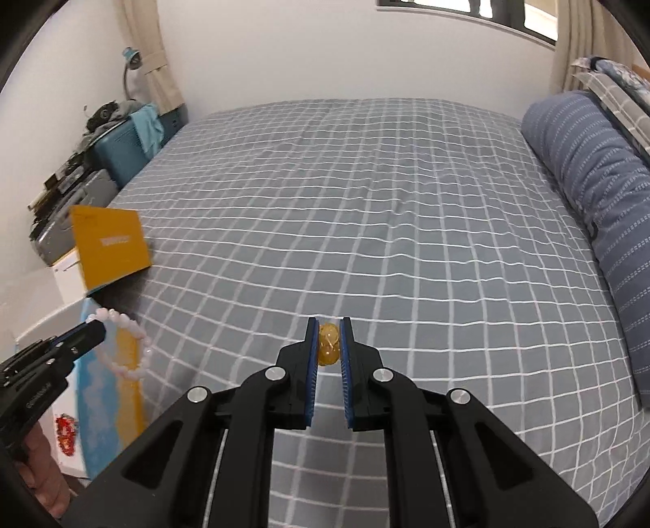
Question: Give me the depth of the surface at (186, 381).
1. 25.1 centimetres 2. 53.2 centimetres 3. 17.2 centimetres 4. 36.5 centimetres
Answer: 1

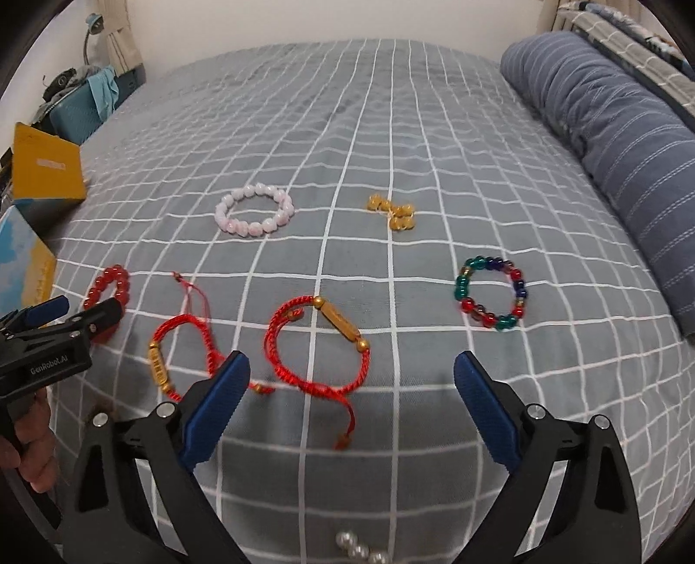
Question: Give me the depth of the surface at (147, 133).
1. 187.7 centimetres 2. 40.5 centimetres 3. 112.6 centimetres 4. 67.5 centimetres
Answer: 2

